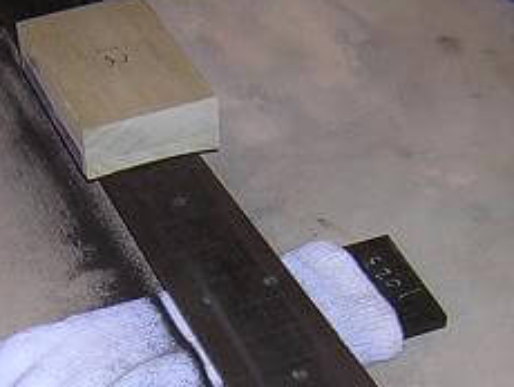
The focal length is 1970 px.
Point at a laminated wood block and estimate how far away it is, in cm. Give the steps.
Pixel: (119, 86)
Opposite edges: (32, 19), (213, 148)
Apparent size = √((213 - 32)² + (148 - 19)²) = 222 px
Actual size ≈ 10.8 cm
Distance = focal length · actual size / apparent size = 1970 · 10.8 / 222 = 95.8 cm
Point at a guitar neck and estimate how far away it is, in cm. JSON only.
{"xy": [298, 383], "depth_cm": 86.2}
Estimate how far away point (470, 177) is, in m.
1.01
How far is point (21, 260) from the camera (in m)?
0.92
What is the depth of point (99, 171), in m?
0.95
